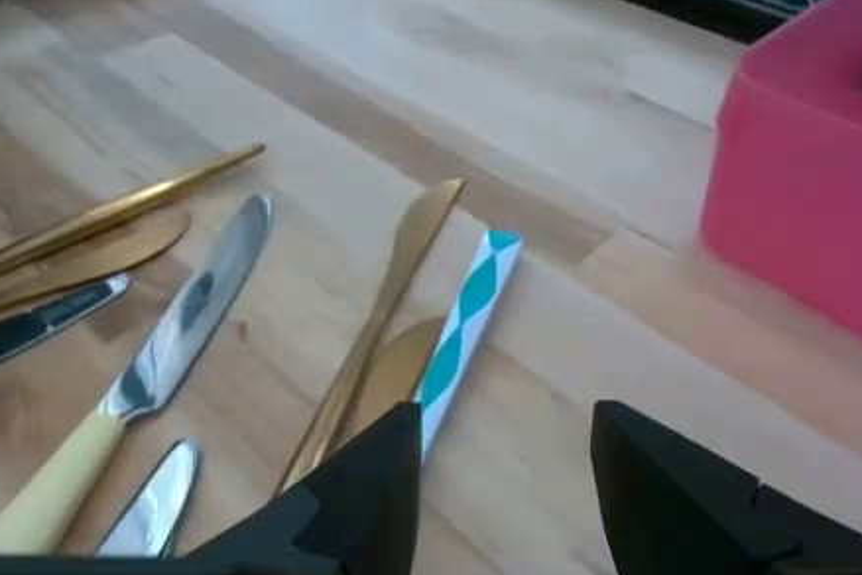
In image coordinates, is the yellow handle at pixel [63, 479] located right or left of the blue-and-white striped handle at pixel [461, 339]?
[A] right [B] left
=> B
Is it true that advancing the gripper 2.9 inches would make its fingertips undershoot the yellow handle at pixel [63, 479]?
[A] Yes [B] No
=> B
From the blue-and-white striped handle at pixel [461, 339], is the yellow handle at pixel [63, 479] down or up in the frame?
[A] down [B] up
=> A
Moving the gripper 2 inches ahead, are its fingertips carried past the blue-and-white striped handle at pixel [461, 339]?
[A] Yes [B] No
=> B
